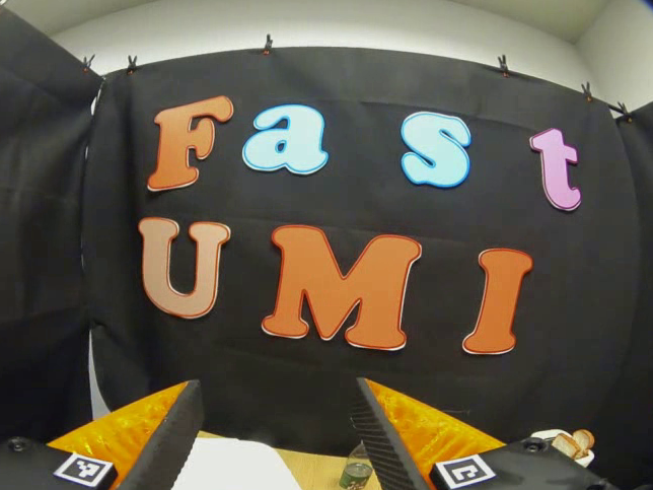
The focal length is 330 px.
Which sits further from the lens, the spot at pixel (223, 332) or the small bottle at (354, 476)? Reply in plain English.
The spot at pixel (223, 332) is more distant.

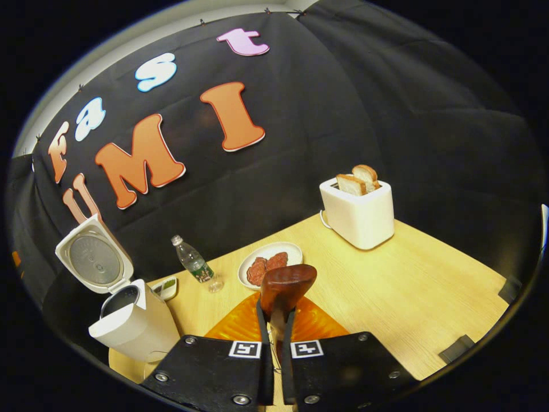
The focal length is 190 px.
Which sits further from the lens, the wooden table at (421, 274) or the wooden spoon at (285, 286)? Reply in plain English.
The wooden table is more distant.

